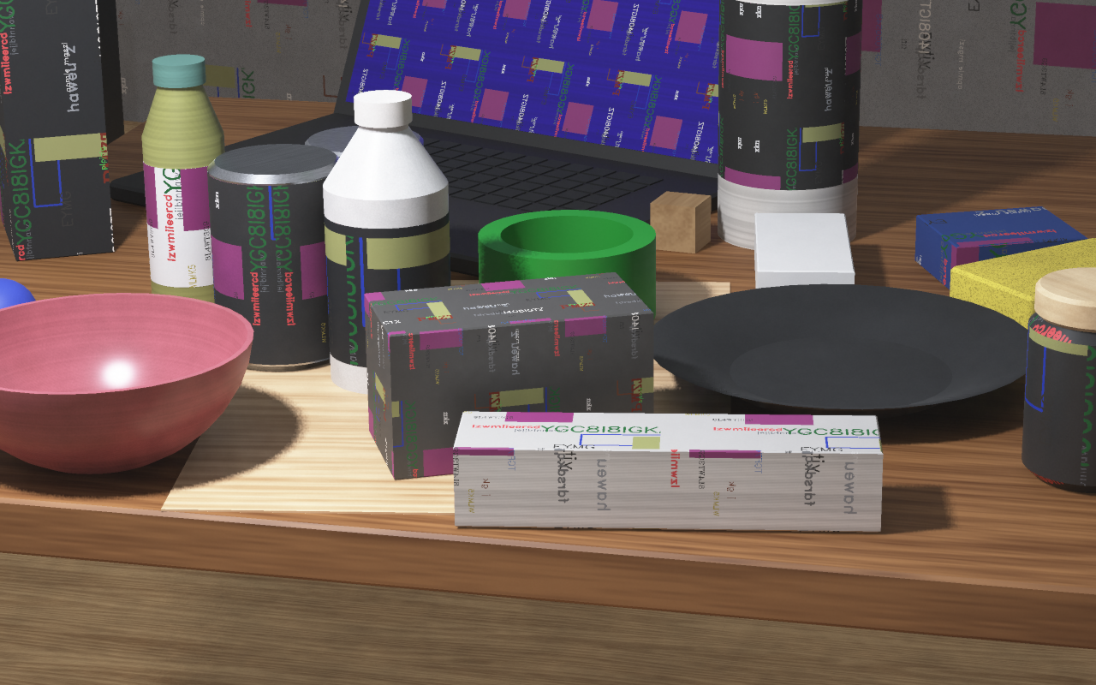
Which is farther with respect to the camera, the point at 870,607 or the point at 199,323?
the point at 199,323

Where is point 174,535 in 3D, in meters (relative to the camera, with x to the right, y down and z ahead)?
(-0.176, 0.091, 1.226)

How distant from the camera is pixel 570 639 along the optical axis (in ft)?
9.118

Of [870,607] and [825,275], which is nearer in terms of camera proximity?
[870,607]

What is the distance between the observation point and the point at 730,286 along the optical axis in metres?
1.548

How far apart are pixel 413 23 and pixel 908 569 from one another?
0.854m

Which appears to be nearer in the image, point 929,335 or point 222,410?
point 222,410

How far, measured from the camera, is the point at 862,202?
1719mm

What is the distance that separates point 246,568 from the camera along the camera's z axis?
4.011 ft

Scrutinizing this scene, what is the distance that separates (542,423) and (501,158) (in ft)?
1.948

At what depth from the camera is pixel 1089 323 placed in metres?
1.203

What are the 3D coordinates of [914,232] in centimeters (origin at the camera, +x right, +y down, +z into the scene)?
(23.2, -7.0, 165.1)

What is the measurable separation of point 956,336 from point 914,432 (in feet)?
0.403

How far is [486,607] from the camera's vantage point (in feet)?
9.380

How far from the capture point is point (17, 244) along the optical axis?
1.611m

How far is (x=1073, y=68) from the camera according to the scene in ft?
13.838

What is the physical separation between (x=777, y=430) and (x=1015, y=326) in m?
0.251
